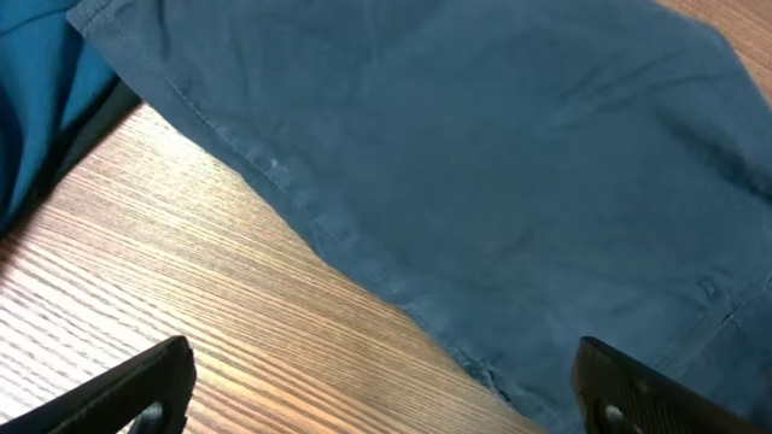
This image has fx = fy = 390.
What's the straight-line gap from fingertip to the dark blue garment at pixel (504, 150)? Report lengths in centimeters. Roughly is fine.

~19 cm

